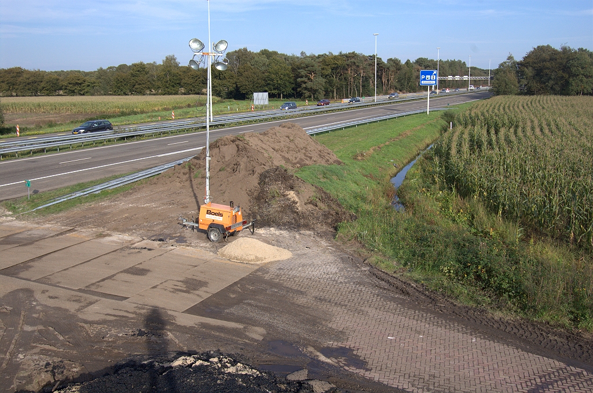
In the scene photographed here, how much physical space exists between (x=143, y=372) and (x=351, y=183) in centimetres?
1513

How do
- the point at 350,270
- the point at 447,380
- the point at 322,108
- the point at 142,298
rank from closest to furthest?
the point at 447,380
the point at 142,298
the point at 350,270
the point at 322,108

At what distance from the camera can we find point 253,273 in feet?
36.7

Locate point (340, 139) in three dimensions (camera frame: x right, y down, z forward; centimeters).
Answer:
(311, -405, 3331)

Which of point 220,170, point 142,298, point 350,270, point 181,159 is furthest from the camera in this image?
point 181,159

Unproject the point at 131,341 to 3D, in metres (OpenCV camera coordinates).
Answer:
(-2.82, 2.47, 7.99)

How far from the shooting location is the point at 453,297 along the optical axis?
10133 millimetres

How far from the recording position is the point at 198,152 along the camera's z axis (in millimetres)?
28938

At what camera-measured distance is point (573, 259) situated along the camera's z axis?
39.8 feet

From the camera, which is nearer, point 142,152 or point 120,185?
point 120,185

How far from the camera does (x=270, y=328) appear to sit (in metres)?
8.60

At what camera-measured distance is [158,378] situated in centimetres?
666

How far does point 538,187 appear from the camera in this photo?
1653 cm

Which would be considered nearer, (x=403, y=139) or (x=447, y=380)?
(x=447, y=380)

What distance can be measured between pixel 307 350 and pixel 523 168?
15.3m

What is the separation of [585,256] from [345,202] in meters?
7.88

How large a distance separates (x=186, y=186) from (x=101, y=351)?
10988mm

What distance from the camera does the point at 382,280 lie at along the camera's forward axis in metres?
10.9

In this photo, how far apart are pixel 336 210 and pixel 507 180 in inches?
275

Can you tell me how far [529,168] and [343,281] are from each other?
37.8 feet

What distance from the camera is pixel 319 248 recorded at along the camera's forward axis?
1308 centimetres

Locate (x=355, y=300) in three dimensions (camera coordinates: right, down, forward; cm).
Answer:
(123, 217, 980)

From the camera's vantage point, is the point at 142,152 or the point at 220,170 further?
the point at 142,152
